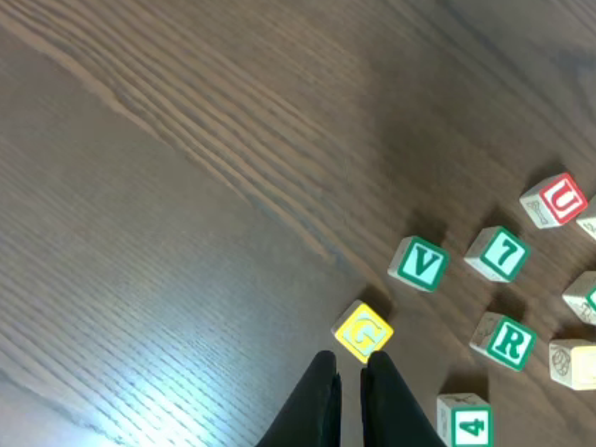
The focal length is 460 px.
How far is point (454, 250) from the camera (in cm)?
35.5
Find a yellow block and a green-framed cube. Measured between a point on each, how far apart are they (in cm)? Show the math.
Yellow block: at (363, 334), depth ≈ 31.0 cm
Green-framed cube: at (495, 256), depth ≈ 32.8 cm
Offset across the image ≈ 10.7 cm
Depth offset = 32.8 − 31.0 = 1.8 cm
Distance = √(offset across the image² + depth offset²) = √(10.7² + 1.8²) = 10.9 cm
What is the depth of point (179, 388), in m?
0.321
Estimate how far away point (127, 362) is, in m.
0.318
